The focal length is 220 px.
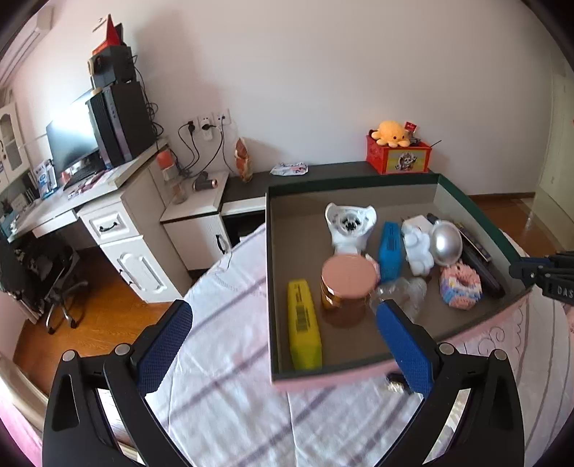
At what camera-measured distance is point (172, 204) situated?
0.992 m

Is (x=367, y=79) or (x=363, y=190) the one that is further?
(x=367, y=79)

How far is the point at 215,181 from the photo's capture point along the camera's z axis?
3.431ft

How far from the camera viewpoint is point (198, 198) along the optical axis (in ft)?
3.269

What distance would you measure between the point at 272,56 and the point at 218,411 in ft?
4.068

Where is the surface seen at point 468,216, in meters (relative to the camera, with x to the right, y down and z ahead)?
(0.258, -0.025, 0.239)

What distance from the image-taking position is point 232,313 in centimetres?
21.4

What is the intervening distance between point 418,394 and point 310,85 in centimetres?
121.8

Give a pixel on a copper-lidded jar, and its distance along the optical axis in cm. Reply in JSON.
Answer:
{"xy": [347, 277], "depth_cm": 17.0}

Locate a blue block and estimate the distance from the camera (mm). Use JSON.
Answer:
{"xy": [389, 250], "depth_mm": 235}

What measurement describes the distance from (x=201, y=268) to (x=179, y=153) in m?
0.659

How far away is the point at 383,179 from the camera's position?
0.974 feet

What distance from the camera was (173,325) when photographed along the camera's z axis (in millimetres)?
84

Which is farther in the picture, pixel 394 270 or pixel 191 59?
pixel 191 59

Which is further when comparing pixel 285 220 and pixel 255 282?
pixel 285 220

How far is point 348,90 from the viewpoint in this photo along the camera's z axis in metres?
0.980

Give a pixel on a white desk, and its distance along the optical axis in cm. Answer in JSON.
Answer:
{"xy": [106, 215], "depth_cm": 67.6}

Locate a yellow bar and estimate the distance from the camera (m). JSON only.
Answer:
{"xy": [304, 320], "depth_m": 0.185}

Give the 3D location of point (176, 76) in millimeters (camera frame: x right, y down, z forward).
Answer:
(-561, -810, 832)

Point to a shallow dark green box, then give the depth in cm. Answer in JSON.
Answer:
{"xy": [352, 188], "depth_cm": 30.3}

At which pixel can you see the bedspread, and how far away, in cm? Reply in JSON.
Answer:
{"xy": [222, 360], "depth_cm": 17.4}

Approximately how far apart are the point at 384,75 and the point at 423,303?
1.250 meters

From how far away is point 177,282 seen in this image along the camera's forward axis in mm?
1024
